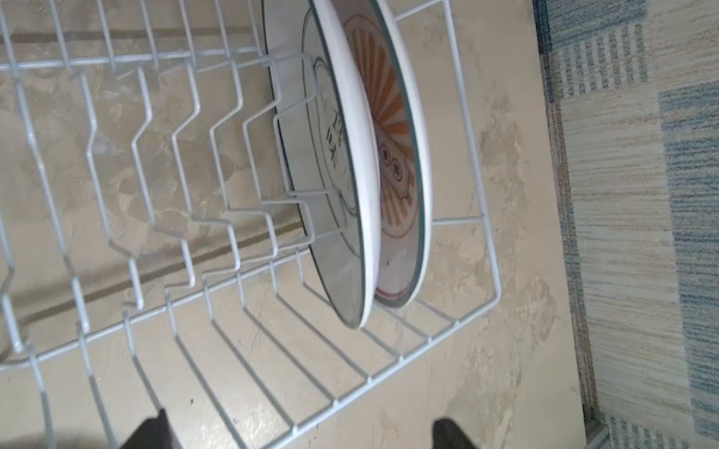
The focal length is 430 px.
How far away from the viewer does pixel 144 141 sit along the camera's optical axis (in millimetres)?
266

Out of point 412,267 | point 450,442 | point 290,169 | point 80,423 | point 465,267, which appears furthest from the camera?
point 465,267

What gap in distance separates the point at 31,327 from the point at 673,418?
2.406 ft

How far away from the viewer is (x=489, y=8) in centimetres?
51.2

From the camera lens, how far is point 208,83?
11.54 inches

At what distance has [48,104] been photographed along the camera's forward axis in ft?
0.75

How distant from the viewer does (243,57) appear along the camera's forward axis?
31.0 centimetres

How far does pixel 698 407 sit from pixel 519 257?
28.6cm

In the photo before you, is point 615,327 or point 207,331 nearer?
point 207,331

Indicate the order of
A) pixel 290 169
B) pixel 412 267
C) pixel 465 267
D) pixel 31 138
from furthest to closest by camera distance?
pixel 465 267 → pixel 290 169 → pixel 31 138 → pixel 412 267

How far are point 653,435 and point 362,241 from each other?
0.67 meters

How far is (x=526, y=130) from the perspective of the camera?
56.0 cm

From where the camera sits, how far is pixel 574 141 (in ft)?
2.08

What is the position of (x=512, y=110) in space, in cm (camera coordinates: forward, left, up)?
(54.0, -18.0, 13.0)

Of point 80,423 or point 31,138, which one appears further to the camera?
point 80,423

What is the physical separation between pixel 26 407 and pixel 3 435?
1.6 cm

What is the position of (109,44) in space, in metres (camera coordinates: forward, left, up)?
(0.247, 0.160, 0.108)

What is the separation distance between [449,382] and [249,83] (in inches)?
13.56

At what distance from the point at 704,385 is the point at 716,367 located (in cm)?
2.9

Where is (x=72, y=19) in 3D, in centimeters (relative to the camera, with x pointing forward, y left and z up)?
(23.6, 17.8, 11.9)

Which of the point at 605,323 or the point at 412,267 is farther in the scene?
the point at 605,323

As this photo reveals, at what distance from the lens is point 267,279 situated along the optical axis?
0.33 m

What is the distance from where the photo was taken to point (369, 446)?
1.306 ft
